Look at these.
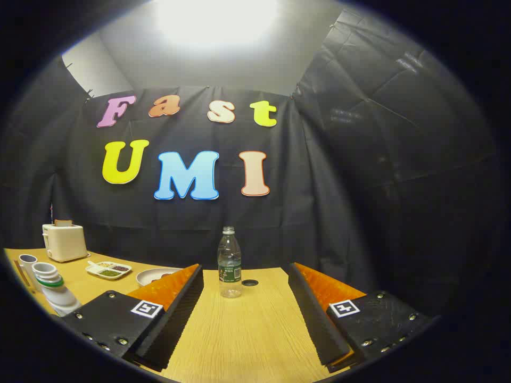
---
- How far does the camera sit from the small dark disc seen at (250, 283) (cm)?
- Approximately 47.4 cm.
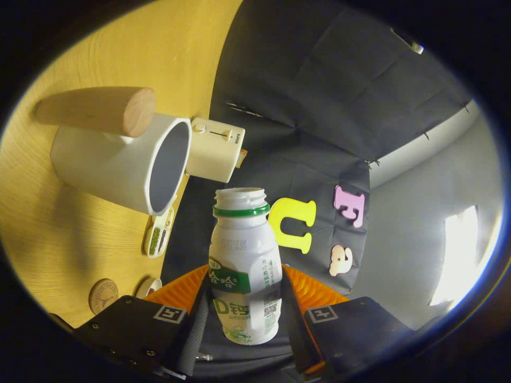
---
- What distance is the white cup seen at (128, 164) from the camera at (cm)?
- It's roughly 7.1 cm from the lens.
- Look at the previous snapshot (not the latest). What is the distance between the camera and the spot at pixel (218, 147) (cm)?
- Around 88.4 cm.
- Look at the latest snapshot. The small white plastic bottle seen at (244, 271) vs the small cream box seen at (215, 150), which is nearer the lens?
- The closer one is the small white plastic bottle.
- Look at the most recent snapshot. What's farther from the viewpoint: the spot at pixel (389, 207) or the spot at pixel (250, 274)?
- the spot at pixel (389, 207)
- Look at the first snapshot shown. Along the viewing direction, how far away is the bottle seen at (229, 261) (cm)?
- Around 39.4 cm.
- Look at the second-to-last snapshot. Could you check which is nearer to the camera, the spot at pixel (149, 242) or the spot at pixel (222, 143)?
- It's the spot at pixel (149, 242).
